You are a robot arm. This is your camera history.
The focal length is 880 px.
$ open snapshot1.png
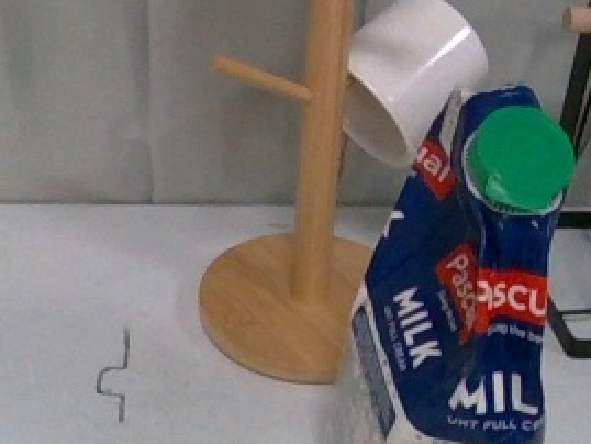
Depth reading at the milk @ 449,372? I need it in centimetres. About 28.5 cm.
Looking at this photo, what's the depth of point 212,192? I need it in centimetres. About 58.9 cm.
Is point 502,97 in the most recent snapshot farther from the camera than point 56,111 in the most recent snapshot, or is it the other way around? Point 56,111 in the most recent snapshot.
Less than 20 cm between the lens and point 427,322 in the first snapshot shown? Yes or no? No.
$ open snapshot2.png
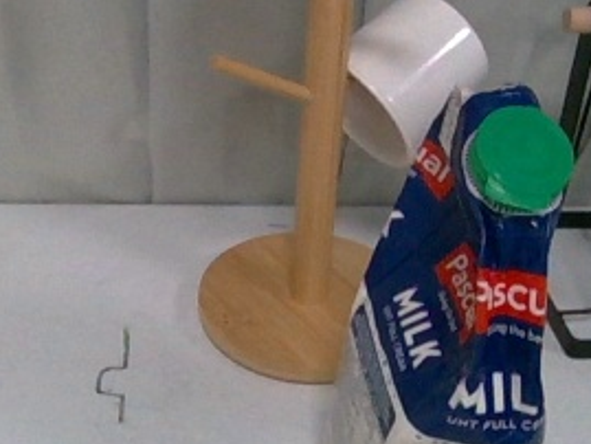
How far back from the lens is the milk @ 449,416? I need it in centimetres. About 28.1 cm.
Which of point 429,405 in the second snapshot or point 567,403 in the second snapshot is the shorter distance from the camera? Point 429,405 in the second snapshot.
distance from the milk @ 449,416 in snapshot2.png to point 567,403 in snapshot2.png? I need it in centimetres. About 21.0 cm.
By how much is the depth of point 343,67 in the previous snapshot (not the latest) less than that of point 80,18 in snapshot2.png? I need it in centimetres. 7.3 cm.
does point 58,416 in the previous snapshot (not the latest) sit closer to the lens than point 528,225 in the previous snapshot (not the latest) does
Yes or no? No.
